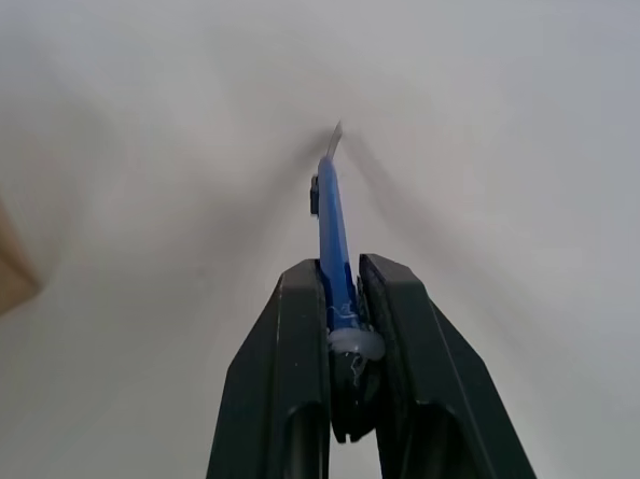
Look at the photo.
Between the surface at <341, 383> and the blue cutter located at <334, 231>, the more distant from the lens is the blue cutter located at <334, 231>.
Seen from the camera, of the surface at <242, 404> and the surface at <343, 279> the further one is the surface at <343, 279>.
The surface at <331, 303> sits 7.9 centimetres from the camera.
The range from the camera to the surface at <270, 310> is 7.2 centimetres.
Looking through the camera, the surface at <417, 351> is about 6.2 centimetres away.
As the crow flies, the surface at <242, 404> to the surface at <331, 303> is 2.7 centimetres.
